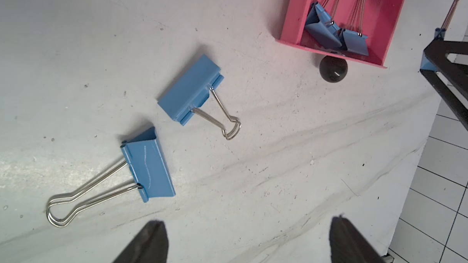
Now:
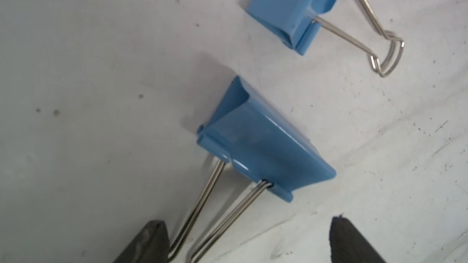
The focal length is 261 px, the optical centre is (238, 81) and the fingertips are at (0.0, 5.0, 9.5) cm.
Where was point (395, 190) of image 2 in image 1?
[230, 203]
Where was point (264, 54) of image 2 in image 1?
[163, 122]
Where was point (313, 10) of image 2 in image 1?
[192, 105]
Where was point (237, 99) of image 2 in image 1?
[148, 136]
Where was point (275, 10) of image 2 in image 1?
[171, 104]
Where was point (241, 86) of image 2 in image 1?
[153, 132]
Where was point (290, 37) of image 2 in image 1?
[176, 118]
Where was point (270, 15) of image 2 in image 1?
[168, 106]
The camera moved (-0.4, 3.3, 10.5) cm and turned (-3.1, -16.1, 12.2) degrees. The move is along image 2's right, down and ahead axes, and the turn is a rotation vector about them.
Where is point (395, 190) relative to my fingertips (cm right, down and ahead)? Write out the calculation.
In image 1: (230, 203)
Lens distortion: small
Without the rotation = (230, 203) rotated by (3.1, 16.1, -12.2) degrees = (329, 182)
Parallax in x = 329 − 395 = -66 px
Pixels from centre = 329 − 238 = 91 px
Depth = (focal length × move right − pixels from centre × move ahead) ÷ parallax = (261 × (-0.4) − 91 × 10.5) ÷ (-66) = (-104.4 − 955.5) ÷ (-66) = -1059.9 ÷ (-66) = 16.1 cm
Right of the camera ≈ 9.7 cm
Down from the camera ≈ 6.3 cm
Offset = (right, down, depth) − fingertips = (9.7, 6.3, 16.1) − (0.0, 5.0, 9.5) = (9.7, 1.3, 6.6) cm
Between the fingers? no
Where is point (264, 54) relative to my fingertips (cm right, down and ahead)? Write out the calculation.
In image 1: (163, 122)
Lens distortion: small, but non-square pixels can throw off triangulation
Depth by eye ≈ 10.0 cm
Right of the camera = (x − centre x) × depth ÷ focal length = (264 − 238) × 10.0 ÷ 261 = 1.0 cm
Down from the camera = (y − centre y) × depth ÷ focal length = (54 − 81) × 10.0 ÷ 261 = -1.0 cm
Offset = (right, down, depth) − fingertips = (1.0, -1.0, 10.0) − (0.0, 5.0, 9.5) = (1.0, -6.0, 0.5) cm
Between the fingers? no
